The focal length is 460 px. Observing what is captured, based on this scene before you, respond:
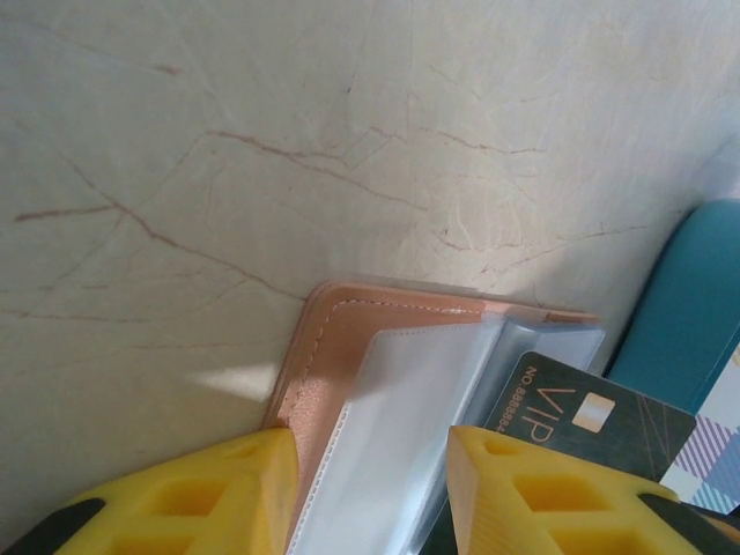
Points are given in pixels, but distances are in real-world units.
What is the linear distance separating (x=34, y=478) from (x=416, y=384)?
8.0cm

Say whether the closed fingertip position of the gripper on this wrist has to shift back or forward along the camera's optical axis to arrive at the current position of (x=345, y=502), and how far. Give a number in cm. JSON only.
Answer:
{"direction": "forward", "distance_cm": 2.3}

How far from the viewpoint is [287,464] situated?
8.8 cm

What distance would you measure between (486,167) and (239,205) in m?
0.06

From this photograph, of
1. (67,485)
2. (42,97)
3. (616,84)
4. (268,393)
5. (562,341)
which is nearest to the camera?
(42,97)

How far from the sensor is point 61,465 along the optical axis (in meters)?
0.07

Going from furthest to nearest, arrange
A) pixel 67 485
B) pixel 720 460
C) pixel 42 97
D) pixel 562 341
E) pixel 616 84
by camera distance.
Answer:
pixel 720 460
pixel 562 341
pixel 616 84
pixel 67 485
pixel 42 97

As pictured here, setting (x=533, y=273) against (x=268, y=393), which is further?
(x=533, y=273)

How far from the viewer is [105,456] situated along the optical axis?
69 mm

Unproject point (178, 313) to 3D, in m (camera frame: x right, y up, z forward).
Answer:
(-0.027, -0.005, 0.067)

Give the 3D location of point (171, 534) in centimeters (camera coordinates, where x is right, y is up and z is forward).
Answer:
(-2.4, -3.2, 5.7)

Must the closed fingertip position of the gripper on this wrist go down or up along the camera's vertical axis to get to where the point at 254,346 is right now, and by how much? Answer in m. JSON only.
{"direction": "up", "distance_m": 0.023}

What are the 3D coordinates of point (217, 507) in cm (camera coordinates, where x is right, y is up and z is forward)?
(-2.0, -3.1, 6.2)

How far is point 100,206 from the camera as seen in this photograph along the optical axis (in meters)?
0.05

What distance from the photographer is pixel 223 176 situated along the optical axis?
0.06 metres

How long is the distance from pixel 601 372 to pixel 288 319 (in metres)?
0.24

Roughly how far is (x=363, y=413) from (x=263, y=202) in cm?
5.8

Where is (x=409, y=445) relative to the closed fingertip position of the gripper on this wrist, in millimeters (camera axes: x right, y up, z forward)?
(12, -12, 35)

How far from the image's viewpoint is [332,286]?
0.09 meters

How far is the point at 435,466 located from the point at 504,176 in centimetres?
9.2

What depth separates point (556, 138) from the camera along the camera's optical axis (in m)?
0.12

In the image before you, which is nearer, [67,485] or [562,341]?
[67,485]

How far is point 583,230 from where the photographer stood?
156 mm

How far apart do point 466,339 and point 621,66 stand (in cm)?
8.8

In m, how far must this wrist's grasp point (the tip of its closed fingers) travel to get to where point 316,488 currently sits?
0.02

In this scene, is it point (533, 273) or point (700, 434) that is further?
point (700, 434)

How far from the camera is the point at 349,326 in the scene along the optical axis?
3.57 inches
